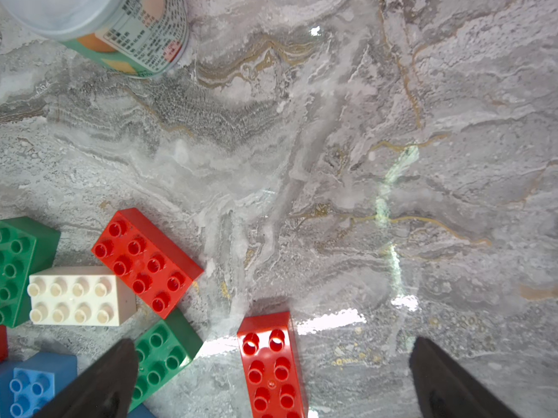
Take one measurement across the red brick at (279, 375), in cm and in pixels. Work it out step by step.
Physical span: about 3.3 cm
Edge pixels: (246, 382), (301, 372)
Apparent span = sqrt((301 - 246)^2 + (382 - 372)^2) = 56 px
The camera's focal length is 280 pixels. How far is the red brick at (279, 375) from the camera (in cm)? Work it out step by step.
Distance from the camera = focal length * physical span / apparent span = 280 * 3.3 / 56 = 16.5 cm
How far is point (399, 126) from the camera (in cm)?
17.1
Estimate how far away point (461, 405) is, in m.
0.071
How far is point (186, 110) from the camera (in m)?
0.189
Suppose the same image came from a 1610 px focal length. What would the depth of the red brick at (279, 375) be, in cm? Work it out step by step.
Distance from the camera = focal length * physical span / apparent span = 1610 * 3.3 / 56 = 94.9 cm
